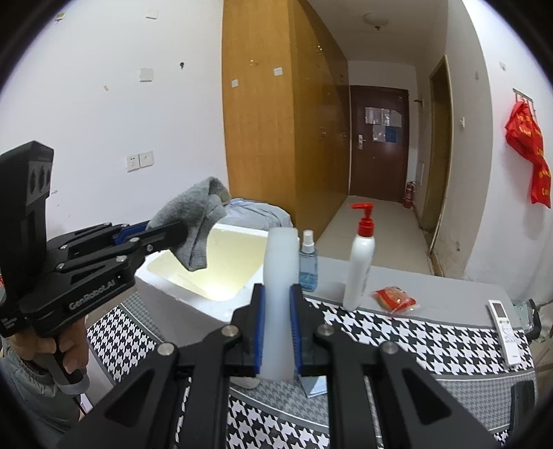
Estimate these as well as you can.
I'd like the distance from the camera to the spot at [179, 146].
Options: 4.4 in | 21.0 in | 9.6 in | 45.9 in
45.9 in

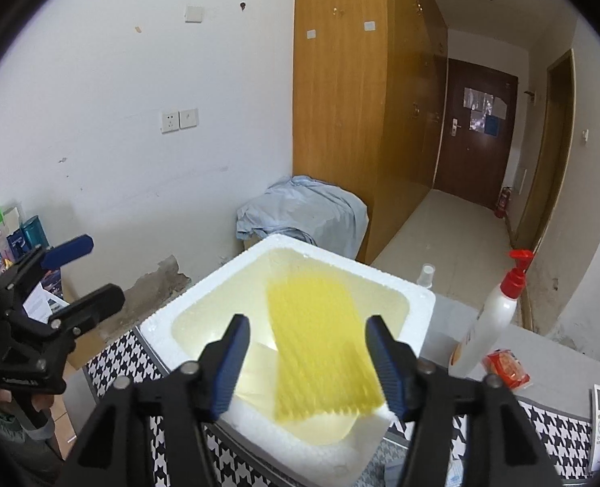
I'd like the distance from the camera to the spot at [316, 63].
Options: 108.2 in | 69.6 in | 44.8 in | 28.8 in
44.8 in

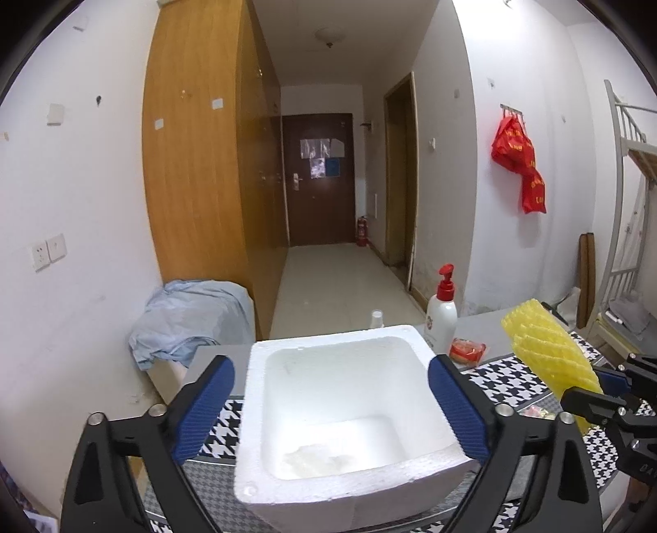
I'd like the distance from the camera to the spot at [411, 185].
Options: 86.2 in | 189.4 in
86.2 in

